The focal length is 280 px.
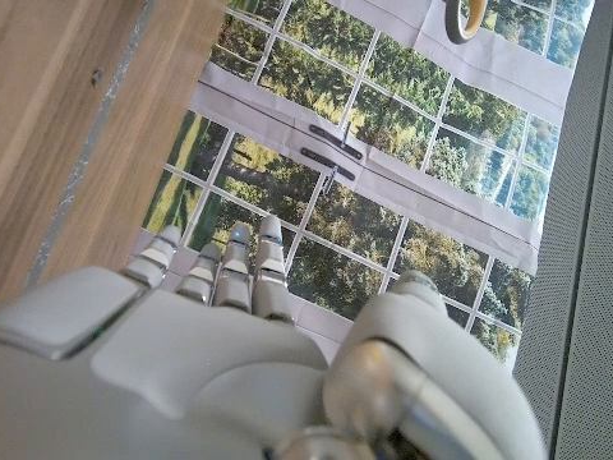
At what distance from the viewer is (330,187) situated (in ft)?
1.95

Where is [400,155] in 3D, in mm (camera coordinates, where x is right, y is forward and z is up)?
(197, 640, 147)

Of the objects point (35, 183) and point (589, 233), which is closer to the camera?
point (35, 183)

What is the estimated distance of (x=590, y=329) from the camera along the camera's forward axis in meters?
1.19

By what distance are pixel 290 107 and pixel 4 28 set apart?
48.2cm

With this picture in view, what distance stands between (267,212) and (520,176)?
566 mm

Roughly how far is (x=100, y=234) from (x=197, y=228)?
195 millimetres

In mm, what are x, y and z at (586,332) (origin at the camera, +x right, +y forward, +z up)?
(1056, 1190, -364)

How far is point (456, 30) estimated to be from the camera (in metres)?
0.23

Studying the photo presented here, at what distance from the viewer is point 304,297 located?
22.81 inches

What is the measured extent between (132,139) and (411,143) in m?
0.54

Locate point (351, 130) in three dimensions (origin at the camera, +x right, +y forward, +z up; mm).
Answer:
(91, 617, 192)

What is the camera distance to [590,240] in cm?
129.4

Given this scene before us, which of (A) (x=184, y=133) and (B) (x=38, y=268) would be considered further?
(A) (x=184, y=133)

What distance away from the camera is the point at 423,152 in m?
0.65

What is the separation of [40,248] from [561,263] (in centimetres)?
174.6

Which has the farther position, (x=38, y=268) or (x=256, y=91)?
(x=256, y=91)

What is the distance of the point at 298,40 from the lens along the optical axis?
2.002 ft

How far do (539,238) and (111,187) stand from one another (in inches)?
32.37

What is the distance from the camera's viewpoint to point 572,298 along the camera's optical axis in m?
1.27

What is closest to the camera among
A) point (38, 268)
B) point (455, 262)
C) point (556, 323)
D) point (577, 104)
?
point (38, 268)

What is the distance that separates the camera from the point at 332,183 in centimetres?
59.5

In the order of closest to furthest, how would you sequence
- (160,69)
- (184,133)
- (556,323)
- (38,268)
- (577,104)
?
(38,268)
(160,69)
(184,133)
(556,323)
(577,104)
